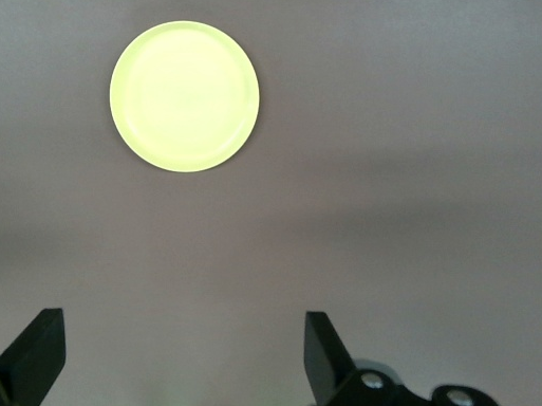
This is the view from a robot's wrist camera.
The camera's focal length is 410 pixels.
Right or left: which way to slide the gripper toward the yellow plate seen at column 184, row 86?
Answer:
Looks like left.
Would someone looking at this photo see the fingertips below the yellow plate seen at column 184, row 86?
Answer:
Yes.
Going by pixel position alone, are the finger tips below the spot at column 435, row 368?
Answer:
No.
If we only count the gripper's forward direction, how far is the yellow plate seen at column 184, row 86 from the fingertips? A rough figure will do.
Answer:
Close to 15 in.
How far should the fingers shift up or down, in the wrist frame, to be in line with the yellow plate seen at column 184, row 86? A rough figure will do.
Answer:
5 in up.
